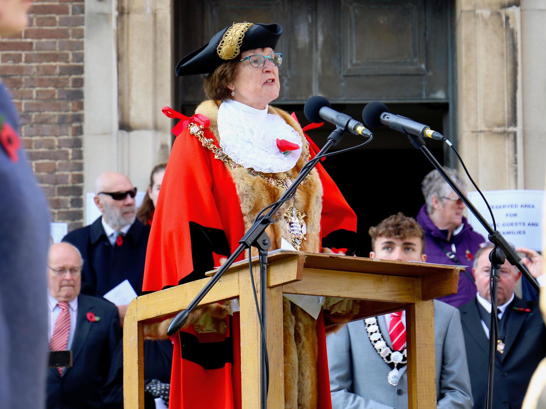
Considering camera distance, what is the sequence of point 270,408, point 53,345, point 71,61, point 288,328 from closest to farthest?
point 270,408 < point 288,328 < point 53,345 < point 71,61

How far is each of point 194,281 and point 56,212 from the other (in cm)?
793

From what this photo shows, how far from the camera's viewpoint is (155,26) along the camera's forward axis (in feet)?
45.3

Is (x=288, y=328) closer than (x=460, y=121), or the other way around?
(x=288, y=328)

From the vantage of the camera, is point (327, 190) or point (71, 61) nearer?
point (327, 190)

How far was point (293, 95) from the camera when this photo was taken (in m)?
14.5

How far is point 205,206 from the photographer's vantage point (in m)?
6.78

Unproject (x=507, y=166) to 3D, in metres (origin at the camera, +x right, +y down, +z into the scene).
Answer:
(1.82, -0.29, 13.53)

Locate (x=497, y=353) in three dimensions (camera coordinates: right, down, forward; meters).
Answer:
(1.25, 0.83, 9.71)

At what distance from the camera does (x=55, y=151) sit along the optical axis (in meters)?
13.9

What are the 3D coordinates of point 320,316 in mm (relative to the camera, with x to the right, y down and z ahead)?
(192, 450, 7002)

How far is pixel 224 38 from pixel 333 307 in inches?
55.0

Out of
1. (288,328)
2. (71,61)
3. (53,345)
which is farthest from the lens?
(71,61)

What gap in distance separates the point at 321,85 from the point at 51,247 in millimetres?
4340

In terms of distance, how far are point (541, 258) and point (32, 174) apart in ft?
29.2

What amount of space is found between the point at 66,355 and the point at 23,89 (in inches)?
201

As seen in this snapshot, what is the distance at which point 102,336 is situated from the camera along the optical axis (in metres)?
9.91

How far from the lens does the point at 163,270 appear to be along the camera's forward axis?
6.66 metres

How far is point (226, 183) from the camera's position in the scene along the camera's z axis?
7.04 m

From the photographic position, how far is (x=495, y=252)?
5973 millimetres

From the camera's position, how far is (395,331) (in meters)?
8.58

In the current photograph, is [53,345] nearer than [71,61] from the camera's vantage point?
Yes

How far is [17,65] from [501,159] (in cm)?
395
